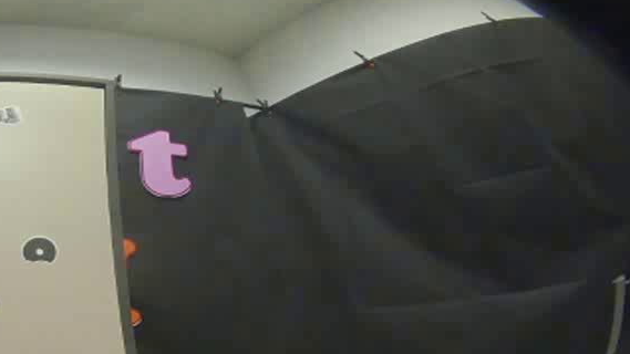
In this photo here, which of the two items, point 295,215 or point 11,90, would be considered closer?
point 11,90

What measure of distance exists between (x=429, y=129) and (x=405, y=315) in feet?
2.04

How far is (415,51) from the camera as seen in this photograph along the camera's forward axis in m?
1.15

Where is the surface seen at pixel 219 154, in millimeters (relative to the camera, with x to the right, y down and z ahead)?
(-337, -98, 1296)

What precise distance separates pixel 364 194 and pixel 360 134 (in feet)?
0.73

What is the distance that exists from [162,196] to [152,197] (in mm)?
33

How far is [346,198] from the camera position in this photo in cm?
117.4

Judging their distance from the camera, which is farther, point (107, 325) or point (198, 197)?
point (198, 197)

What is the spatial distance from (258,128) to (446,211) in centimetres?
79.8

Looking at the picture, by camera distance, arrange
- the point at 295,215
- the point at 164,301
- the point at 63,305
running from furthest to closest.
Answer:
the point at 295,215 > the point at 164,301 > the point at 63,305

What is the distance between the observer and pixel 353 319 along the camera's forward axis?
1.05m

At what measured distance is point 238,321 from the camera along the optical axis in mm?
1066

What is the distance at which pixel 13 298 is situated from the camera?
0.29 meters

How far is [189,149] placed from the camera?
1207mm

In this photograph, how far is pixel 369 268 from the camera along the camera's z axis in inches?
42.20

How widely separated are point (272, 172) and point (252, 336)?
67.7 centimetres

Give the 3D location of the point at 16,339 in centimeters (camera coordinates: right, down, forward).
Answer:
(-33.9, 20.5, 27.1)

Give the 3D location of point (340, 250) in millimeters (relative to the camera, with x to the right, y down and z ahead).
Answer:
(85, 257, 1133)

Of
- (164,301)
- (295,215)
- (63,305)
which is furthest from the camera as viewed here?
(295,215)

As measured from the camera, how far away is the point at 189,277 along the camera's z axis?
3.300 feet

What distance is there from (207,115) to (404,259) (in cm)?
89.7

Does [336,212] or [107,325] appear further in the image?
[336,212]

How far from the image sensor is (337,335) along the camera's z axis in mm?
1060
